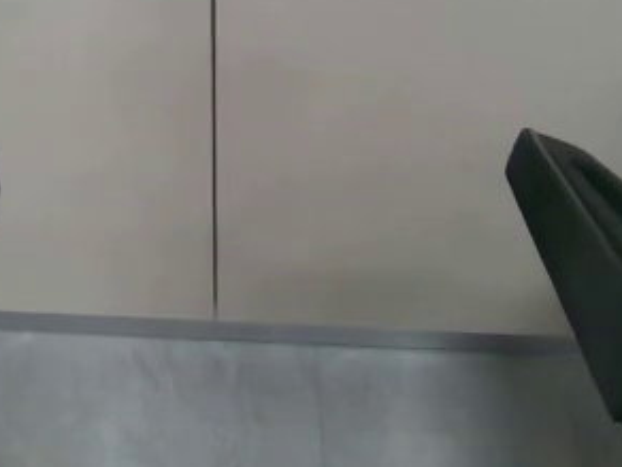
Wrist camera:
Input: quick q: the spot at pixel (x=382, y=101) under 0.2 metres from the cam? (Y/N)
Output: N
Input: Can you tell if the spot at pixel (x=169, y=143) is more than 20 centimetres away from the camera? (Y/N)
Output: Y
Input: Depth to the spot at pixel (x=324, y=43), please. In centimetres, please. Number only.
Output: 47.5
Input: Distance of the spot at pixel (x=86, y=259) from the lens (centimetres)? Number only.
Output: 60.2
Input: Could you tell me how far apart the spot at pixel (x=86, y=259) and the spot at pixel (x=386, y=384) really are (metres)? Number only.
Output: 0.353
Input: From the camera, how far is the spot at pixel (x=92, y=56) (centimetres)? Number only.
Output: 45.9
